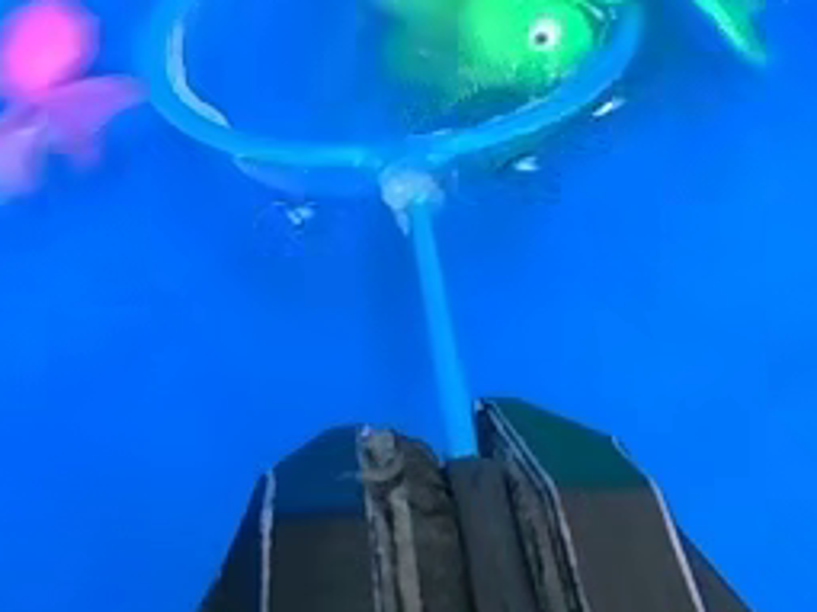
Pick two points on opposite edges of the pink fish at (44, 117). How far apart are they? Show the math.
Real span ~ 3.5 cm
Opposite edges: (6, 196), (92, 20)
Apparent span = sqrt((92 - 6)**2 + (196 - 20)**2) = 196 px
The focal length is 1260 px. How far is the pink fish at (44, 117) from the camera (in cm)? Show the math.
Depth = focal length * real span / apparent span = 1260 * 3.5 / 196 = 22.5 cm
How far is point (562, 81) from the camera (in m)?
0.171
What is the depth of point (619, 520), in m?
0.071
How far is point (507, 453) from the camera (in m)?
0.081
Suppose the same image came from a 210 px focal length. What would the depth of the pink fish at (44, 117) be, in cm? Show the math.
Depth = focal length * real span / apparent span = 210 * 3.5 / 196 = 3.8 cm
